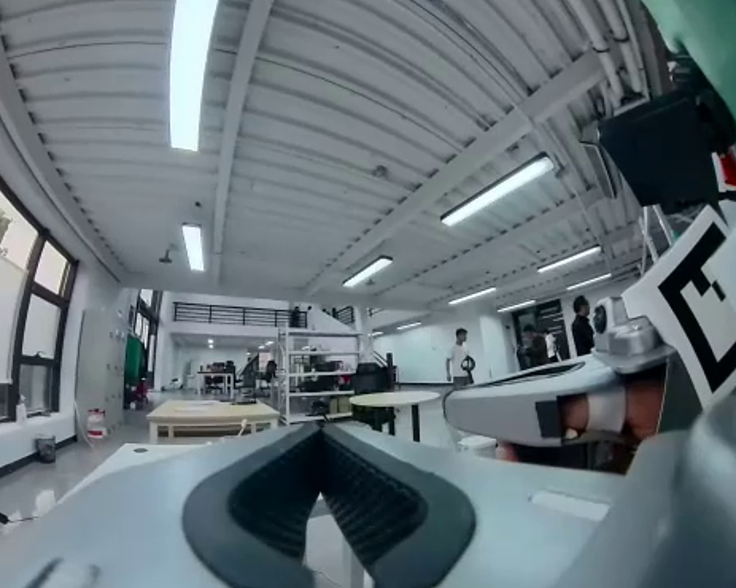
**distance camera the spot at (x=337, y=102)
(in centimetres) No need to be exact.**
148 cm.

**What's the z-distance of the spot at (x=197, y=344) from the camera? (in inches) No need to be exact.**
173 in.

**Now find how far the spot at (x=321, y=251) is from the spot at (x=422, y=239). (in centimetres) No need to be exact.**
152 cm.

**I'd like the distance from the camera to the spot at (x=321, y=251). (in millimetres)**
3650 mm.

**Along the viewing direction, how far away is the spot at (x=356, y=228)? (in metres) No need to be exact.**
3.12 m.

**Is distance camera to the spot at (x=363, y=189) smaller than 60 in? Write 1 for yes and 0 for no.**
0

